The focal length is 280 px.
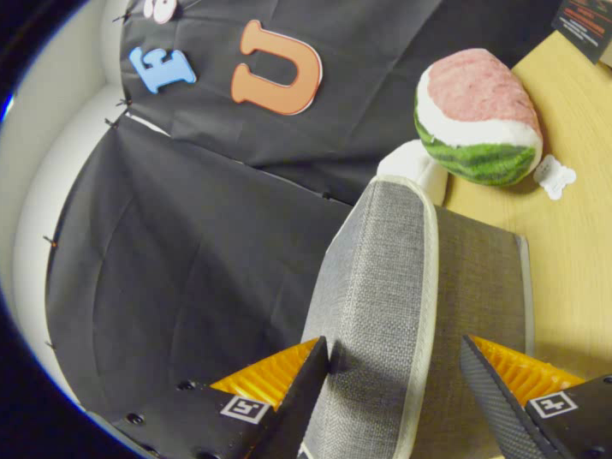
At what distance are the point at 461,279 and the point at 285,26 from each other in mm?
759

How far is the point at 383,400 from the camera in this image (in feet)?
0.37

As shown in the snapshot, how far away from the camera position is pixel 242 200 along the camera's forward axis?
3.506 ft

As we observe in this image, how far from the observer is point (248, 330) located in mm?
975

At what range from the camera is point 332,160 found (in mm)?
919

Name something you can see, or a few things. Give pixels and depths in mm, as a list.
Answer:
- watermelon-slice plush [478,117]: 218 mm
- black cloth wall [187,247]: 1041 mm
- small white tag [555,179]: 191 mm
- grey fabric storage box [393,314]: 138 mm

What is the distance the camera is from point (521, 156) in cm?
18.9

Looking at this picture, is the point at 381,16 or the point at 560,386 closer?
the point at 560,386

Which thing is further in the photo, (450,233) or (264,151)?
(264,151)

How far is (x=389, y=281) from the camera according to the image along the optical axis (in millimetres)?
148

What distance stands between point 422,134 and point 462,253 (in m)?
0.19

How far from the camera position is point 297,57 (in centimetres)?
61.2

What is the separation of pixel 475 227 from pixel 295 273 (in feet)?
2.80

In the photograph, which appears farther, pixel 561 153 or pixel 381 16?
pixel 381 16

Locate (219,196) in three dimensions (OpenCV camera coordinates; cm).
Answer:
(-36.0, -14.2, 107.6)

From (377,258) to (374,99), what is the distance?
2.124 feet

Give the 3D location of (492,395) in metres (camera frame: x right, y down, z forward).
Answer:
(0.066, 0.081, 0.073)

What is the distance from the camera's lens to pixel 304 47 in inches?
22.64
